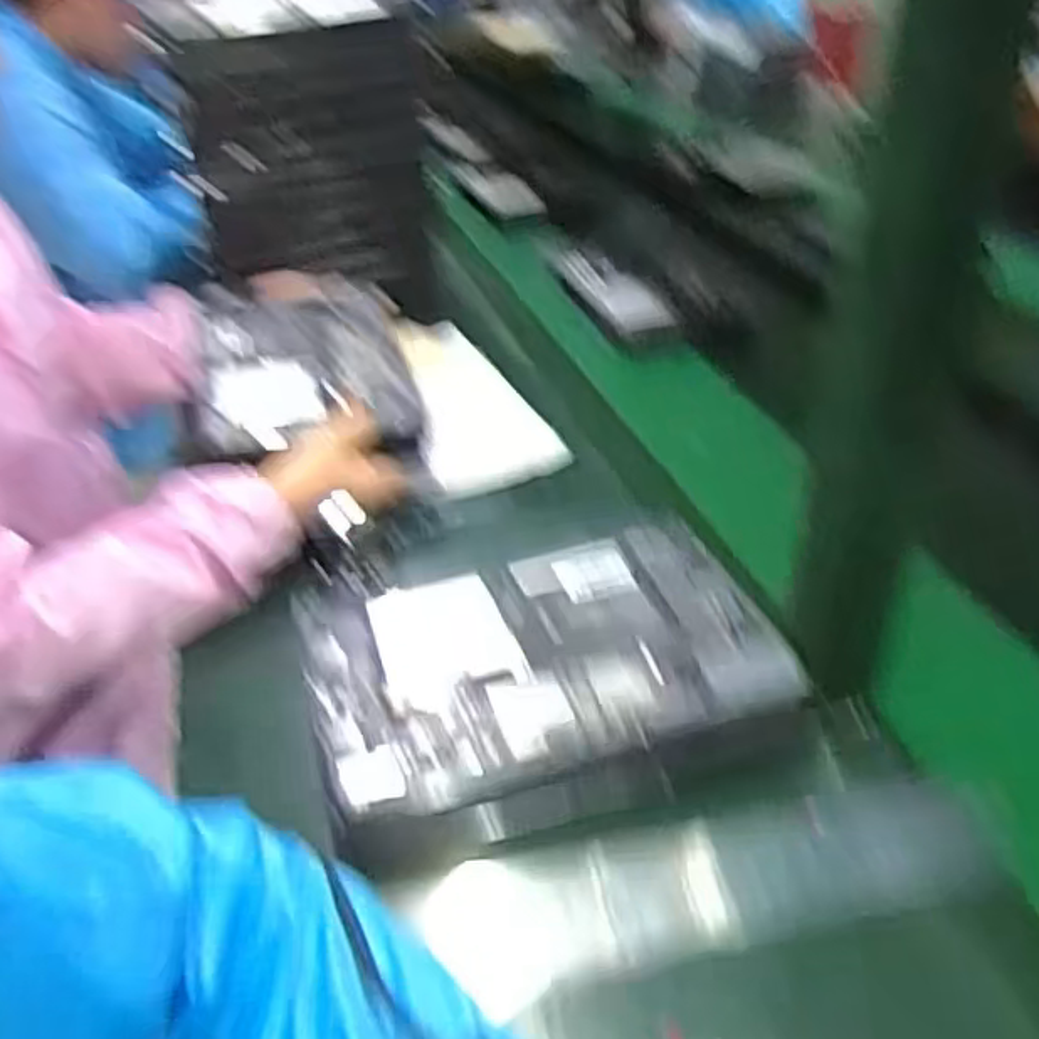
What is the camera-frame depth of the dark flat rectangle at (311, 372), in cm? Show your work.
Edges: (187, 409), (425, 409)
Actual size across the view: about 20.6 cm
Size in the image = 425 - 187 = 238 px
Focal length: about 980 px
Distance from the camera = focal length * actual size / size in the image = 980 * 20.6 / 238 = 84.8 cm
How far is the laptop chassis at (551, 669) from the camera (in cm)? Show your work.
Edges: (316, 731), (780, 633)
Actual size across the view: about 27.4 cm
Size in the image = sqrt((780 - 316)^2 + (731 - 633)^2) = 474 px
Distance from the camera = focal length * actual size / size in the image = 980 * 27.4 / 474 = 56.6 cm
